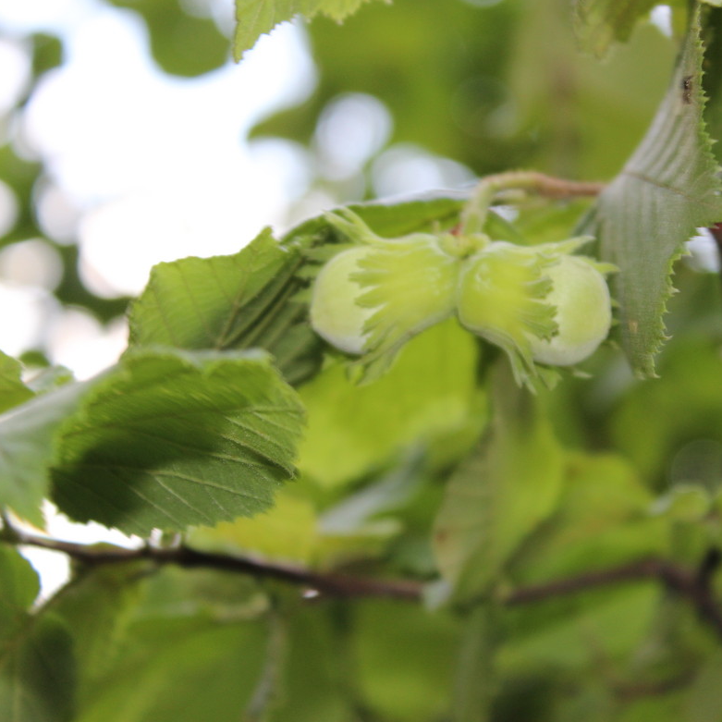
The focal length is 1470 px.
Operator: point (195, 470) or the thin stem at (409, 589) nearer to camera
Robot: Point (195, 470)
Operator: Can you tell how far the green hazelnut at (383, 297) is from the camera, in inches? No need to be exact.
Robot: 8 in
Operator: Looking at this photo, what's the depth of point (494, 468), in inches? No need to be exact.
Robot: 11 in
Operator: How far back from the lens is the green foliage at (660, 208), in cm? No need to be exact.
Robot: 21 cm
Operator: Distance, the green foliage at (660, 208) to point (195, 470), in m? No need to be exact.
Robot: 0.08 m
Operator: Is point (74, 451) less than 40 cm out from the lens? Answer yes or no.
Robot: Yes
